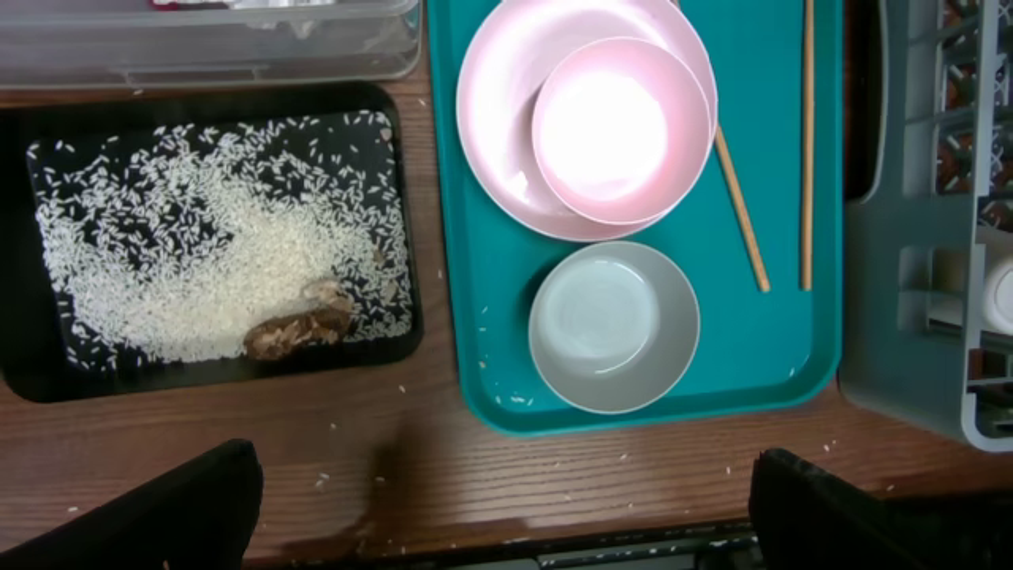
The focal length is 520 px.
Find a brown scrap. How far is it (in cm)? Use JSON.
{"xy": [298, 330], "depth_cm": 36.5}
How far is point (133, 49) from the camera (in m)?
0.30
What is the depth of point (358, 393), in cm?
39.0
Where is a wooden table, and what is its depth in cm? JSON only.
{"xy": [396, 459], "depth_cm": 39.9}
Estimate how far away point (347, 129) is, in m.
0.37
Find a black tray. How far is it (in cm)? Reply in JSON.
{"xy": [46, 363], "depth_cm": 36.1}
